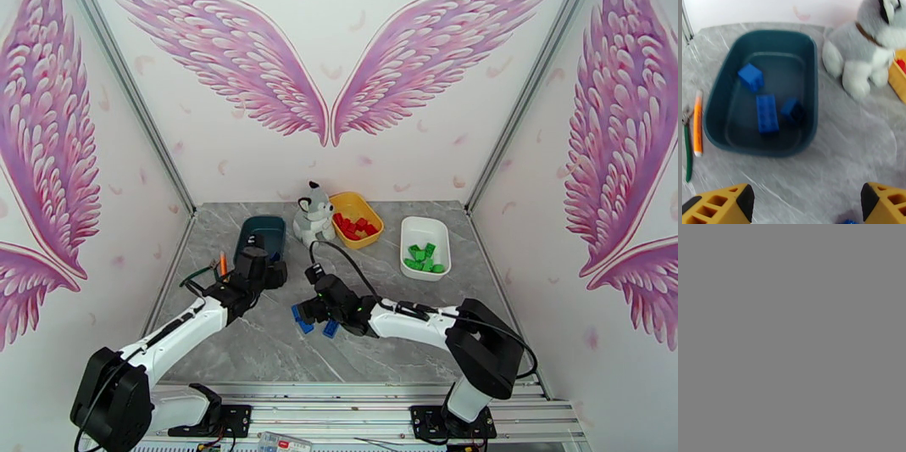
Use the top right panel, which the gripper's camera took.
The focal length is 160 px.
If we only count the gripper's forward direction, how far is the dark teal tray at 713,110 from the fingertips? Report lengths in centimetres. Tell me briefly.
It's 12.7 cm.

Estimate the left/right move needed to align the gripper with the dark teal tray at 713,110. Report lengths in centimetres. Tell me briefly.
I'd say 14.6 cm left.

